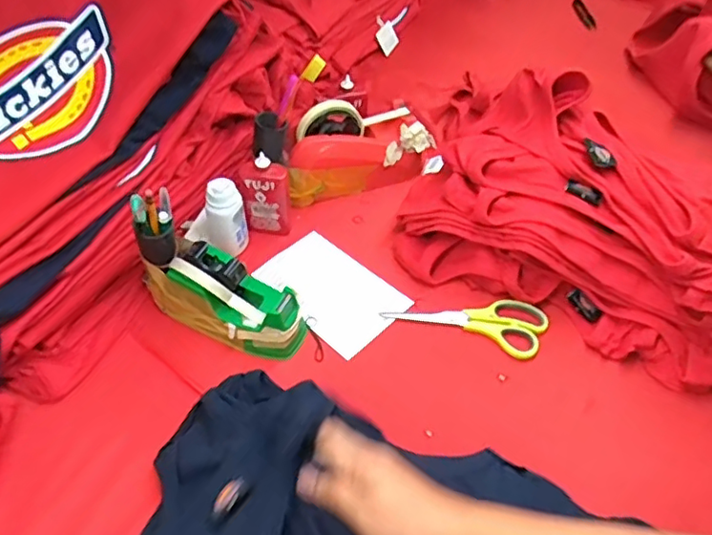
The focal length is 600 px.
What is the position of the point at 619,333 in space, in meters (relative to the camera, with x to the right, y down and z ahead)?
(0.293, 0.074, 0.664)

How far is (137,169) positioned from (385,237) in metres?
0.303

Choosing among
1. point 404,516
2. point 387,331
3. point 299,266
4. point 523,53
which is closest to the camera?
point 404,516

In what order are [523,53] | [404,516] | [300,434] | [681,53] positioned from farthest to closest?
[523,53] → [681,53] → [300,434] → [404,516]

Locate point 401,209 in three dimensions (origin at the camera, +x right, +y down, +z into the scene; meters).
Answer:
(0.056, -0.071, 0.738)

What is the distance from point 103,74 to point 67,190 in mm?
139

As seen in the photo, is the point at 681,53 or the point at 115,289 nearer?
the point at 115,289

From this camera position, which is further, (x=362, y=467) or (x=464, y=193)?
(x=464, y=193)

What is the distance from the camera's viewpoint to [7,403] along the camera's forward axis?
597 mm

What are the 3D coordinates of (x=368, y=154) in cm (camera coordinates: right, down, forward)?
(1.7, -14.7, 77.8)

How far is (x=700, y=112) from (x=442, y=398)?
63.7cm

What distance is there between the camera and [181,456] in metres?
0.553

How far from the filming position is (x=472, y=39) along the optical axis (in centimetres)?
116.4

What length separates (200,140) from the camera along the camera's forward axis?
72.7cm

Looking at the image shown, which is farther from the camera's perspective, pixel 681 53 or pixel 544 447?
pixel 681 53

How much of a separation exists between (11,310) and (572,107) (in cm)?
65.7

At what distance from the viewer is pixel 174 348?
669 millimetres

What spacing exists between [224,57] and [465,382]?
462 millimetres

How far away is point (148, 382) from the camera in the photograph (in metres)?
0.626

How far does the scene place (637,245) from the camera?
64.5 centimetres

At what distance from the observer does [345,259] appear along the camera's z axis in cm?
75.1

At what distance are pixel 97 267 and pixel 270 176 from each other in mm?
212

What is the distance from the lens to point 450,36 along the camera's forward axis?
1.145 m
